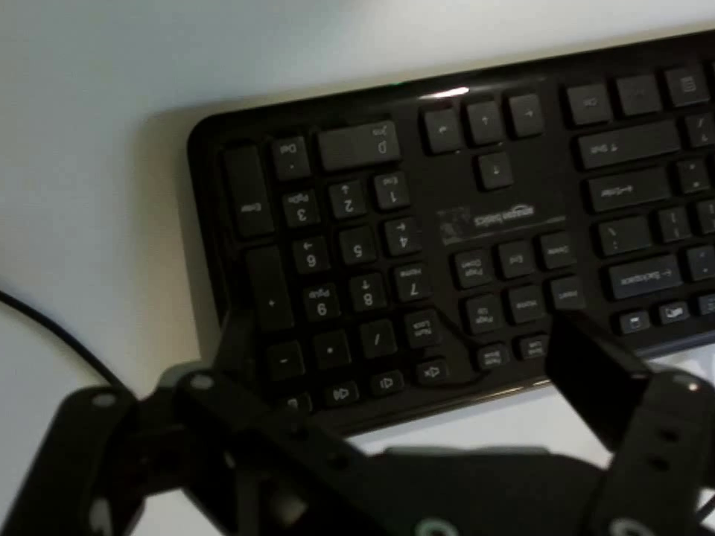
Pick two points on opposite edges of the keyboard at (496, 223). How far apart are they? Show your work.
True size ≈ 13.6 cm
Endpoints: (471, 72), (525, 388)
Size in the image = sqrt((525 - 471)^2 + (388 - 72)^2) = 321 px
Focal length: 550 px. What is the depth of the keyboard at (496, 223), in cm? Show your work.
Depth = focal length * true size / size in the image = 550 * 13.6 / 321 = 23.3 cm
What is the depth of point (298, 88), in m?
0.234
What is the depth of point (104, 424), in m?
0.100
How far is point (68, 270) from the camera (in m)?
0.223
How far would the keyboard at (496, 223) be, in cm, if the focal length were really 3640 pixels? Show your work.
Depth = focal length * true size / size in the image = 3640 * 13.6 / 321 = 154.2 cm
